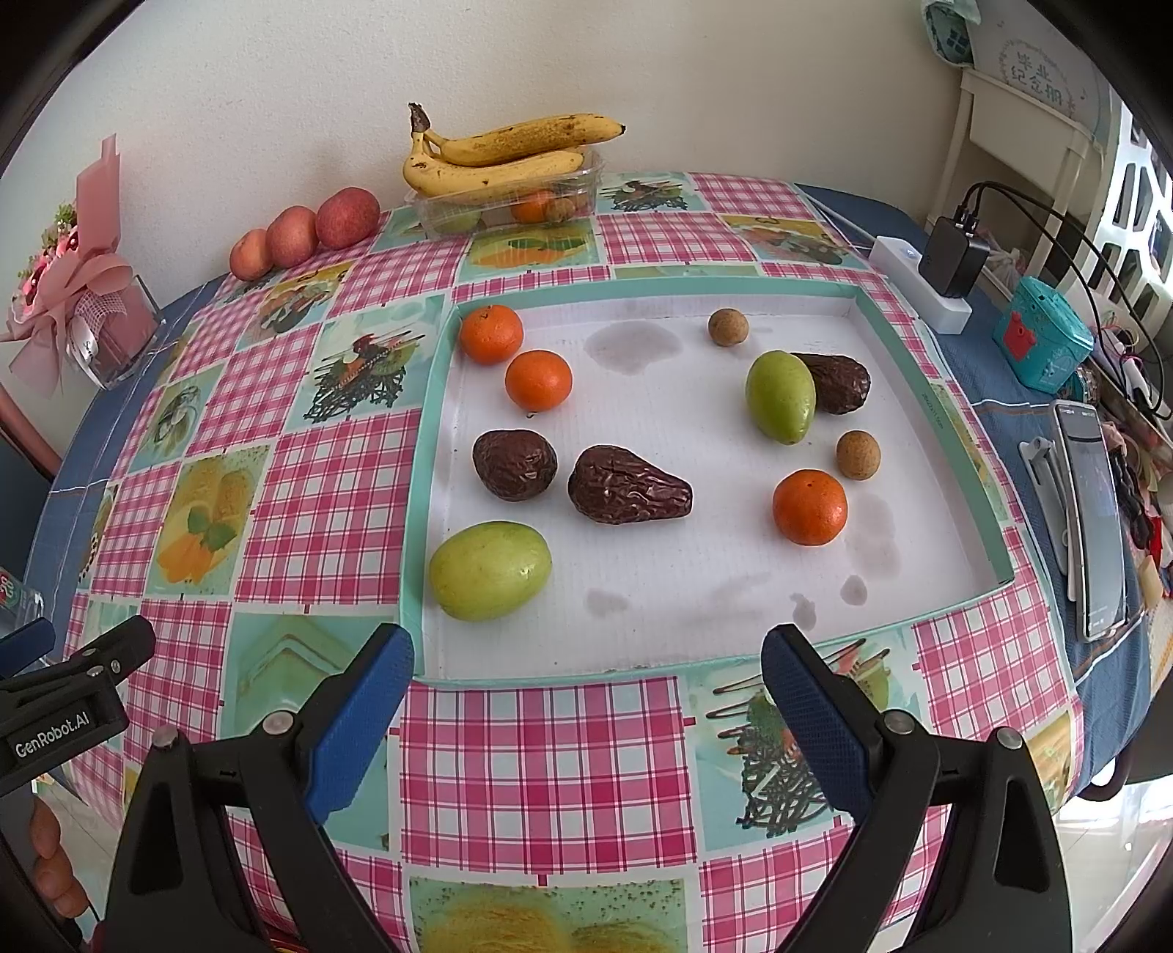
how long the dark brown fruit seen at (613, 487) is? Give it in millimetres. 48 millimetres, roughly.
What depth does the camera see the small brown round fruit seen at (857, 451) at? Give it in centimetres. Its depth is about 19.9 centimetres.
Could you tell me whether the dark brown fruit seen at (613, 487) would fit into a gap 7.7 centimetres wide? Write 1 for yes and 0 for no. 1
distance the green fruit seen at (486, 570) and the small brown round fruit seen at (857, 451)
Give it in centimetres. My estimate is 18.7 centimetres.
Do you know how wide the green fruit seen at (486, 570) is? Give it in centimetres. About 4.9 centimetres, judging by the image.
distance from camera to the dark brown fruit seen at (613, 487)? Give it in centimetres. It's 18.8 centimetres away.
